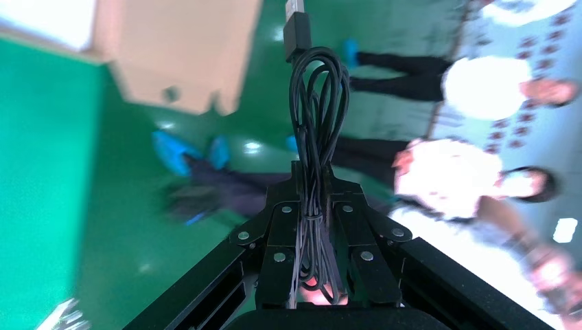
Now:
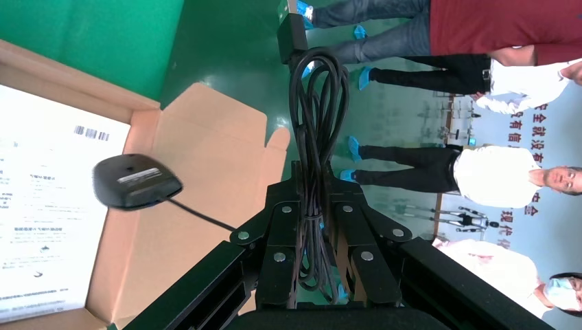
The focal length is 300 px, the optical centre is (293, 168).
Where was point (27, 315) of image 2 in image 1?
[53, 46]
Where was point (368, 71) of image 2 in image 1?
out of view
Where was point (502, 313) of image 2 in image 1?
on the gripper
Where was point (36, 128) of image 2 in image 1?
out of view
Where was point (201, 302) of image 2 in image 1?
on the gripper
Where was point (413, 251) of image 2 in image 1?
on the gripper
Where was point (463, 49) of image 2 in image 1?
out of view
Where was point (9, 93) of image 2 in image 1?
out of view
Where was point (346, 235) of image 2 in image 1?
on the gripper
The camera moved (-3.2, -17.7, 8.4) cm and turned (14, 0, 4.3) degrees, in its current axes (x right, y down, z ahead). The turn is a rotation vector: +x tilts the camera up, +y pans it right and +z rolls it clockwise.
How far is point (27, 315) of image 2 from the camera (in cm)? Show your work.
Match in image 1: (53, 46)
Lens distortion: small
With the camera's turn undone = (53, 46) rotated by (-14, 0, -4.3) degrees = (62, 142)
Shift in y = 142 - 315 = -173 px
Pixels from centre = 142 - 168 = -26 px
Depth = (focal length * move down - pixels from centre * move ahead) / shift = (300 * (-17.7) - (-26) * 8.4) / (-173) = (-5310 - (-218.4)) / (-173) = -5091.6 / (-173) = 29.4 cm
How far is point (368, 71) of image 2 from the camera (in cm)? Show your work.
Match in image 1: out of view, so can't triangulate
Estimated depth ≈ 211.7 cm
